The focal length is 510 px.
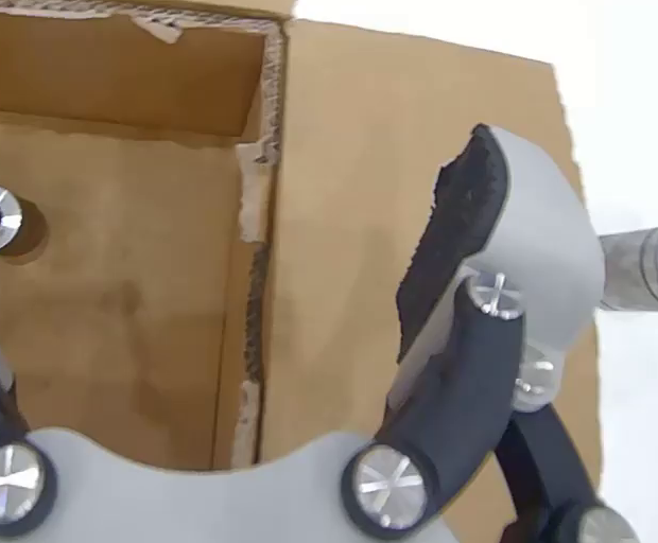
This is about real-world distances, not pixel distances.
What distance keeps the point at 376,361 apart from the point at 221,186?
0.597ft

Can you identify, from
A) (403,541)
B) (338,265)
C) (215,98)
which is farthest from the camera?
(215,98)

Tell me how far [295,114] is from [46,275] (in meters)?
0.210

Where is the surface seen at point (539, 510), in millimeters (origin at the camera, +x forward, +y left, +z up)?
(88, -30, -34)

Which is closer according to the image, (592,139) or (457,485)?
(457,485)

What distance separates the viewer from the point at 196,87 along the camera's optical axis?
25.3 centimetres

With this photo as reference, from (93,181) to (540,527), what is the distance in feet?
0.996

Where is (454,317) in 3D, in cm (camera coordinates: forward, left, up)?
(8.5, -1.8, -0.7)

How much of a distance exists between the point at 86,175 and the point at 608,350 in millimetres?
376

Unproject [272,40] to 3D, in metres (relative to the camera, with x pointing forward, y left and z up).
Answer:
(0.194, 0.023, 0.093)

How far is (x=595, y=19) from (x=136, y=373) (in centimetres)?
44.1

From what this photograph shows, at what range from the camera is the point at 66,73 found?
0.235 m

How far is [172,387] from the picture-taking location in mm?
318

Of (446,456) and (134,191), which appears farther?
(134,191)

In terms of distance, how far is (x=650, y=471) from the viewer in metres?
0.404

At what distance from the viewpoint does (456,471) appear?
0.074 meters

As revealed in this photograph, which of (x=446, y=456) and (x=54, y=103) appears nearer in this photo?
(x=446, y=456)

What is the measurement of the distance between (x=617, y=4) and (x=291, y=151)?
0.385 meters

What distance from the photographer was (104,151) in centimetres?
31.2

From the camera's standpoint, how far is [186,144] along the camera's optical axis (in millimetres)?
325

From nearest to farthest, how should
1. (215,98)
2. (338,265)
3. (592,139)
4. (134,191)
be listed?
(338,265), (215,98), (134,191), (592,139)

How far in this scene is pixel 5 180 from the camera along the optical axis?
0.297m

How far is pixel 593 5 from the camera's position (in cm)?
41.5
